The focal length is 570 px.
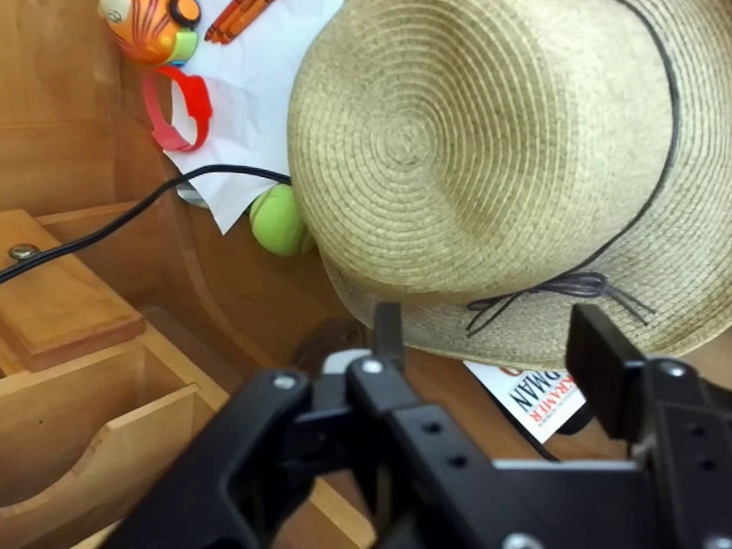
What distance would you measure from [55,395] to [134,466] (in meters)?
0.078

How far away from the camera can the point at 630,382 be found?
0.128 metres

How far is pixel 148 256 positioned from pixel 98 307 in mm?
264

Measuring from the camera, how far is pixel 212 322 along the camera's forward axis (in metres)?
0.661

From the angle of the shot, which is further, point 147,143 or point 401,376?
point 147,143

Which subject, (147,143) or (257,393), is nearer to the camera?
(257,393)

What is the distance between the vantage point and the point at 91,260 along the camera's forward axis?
63.5 cm

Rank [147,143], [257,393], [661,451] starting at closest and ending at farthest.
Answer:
[661,451]
[257,393]
[147,143]

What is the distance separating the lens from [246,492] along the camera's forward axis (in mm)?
91

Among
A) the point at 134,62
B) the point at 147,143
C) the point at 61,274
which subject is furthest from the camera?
the point at 147,143

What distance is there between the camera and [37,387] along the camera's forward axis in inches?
15.72

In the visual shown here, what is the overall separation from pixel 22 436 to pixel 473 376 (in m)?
0.326

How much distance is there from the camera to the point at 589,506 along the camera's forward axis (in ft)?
0.283

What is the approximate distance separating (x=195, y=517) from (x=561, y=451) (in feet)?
1.189

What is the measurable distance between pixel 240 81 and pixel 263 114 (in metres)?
0.043

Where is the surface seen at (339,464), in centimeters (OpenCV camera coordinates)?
(-0.6, 4.0, 12.0)

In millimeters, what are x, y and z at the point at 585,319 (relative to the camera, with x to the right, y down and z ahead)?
(60, 12, 154)

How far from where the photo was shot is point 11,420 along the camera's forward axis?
1.301 feet

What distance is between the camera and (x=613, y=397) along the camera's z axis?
0.135 metres

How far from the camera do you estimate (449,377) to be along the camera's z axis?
43.7 centimetres

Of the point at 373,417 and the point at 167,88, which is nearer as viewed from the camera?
the point at 373,417

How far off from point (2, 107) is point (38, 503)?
417 mm

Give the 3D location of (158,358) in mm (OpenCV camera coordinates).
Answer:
(-159, 64, 439)
